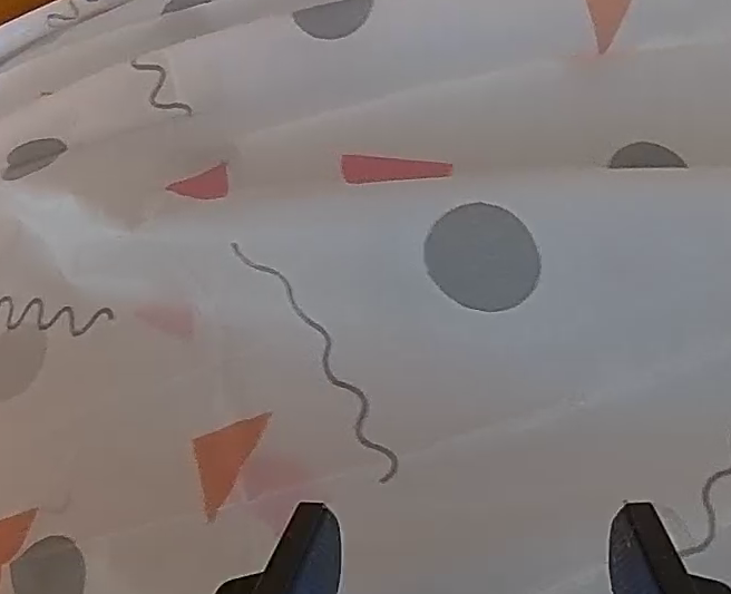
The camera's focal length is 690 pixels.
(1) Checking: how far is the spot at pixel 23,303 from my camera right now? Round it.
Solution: 25 cm
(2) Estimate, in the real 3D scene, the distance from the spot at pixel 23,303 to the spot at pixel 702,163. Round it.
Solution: 26 cm
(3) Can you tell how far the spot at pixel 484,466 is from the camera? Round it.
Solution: 18 cm
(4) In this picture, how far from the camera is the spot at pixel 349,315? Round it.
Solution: 20 cm
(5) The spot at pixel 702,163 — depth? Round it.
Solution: 22 cm
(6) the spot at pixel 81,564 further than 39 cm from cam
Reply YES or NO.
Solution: NO
